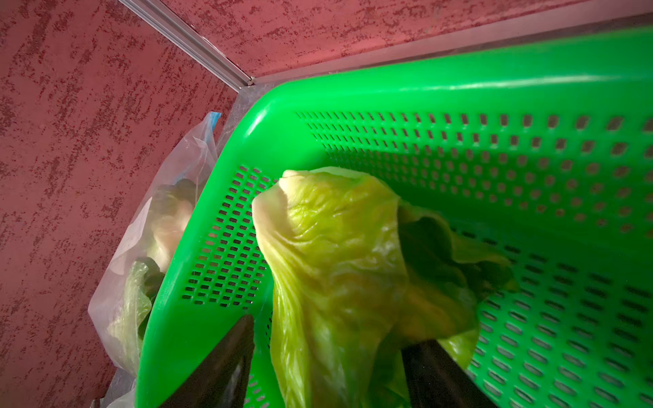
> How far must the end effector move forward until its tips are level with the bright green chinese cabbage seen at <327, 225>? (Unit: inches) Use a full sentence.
The bright green chinese cabbage seen at <327, 225> lies ahead of the gripper tips, along the gripper axis, by 1.2 in.
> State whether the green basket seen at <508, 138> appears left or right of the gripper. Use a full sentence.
For alignment with the green basket seen at <508, 138>, the direction of travel is right.
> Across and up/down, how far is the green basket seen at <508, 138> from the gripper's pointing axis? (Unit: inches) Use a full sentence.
The sideways and vertical offset from the gripper's axis to the green basket seen at <508, 138> is 3.1 in right and 2.6 in up.
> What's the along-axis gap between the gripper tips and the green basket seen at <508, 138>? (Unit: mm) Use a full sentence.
Along the gripper's pointing direction, the green basket seen at <508, 138> lies ahead of the fingertips by 38 mm.
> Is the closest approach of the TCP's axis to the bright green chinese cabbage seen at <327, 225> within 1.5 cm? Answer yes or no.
no
